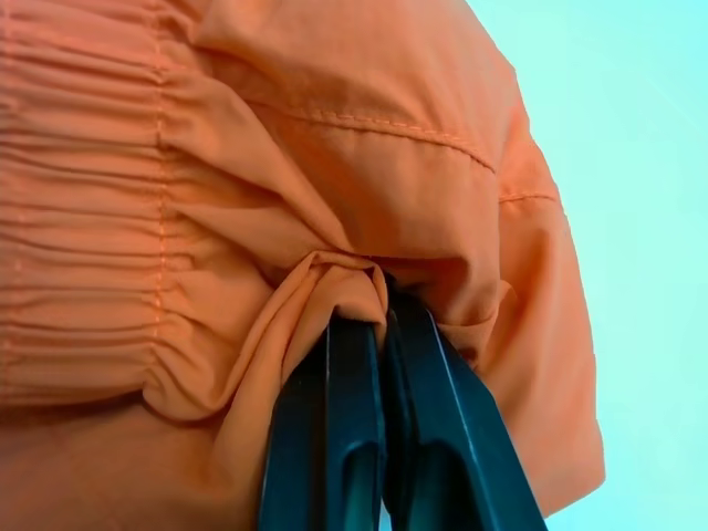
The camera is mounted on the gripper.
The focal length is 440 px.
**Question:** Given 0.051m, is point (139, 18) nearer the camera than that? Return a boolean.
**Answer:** false

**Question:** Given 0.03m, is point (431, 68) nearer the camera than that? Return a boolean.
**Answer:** false

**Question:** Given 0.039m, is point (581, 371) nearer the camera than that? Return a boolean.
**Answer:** false

